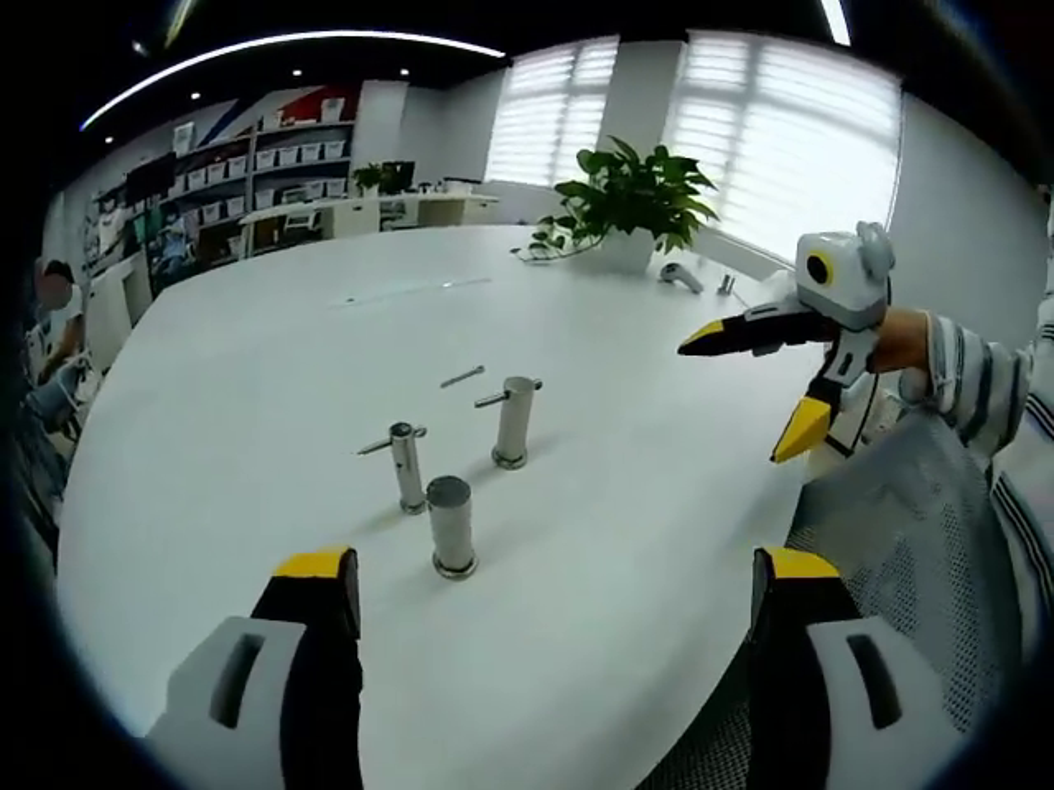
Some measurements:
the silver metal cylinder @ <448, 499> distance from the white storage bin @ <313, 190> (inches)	205.5
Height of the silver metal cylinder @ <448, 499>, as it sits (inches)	2.6
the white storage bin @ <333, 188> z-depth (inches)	134.4
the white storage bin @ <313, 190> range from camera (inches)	126.6
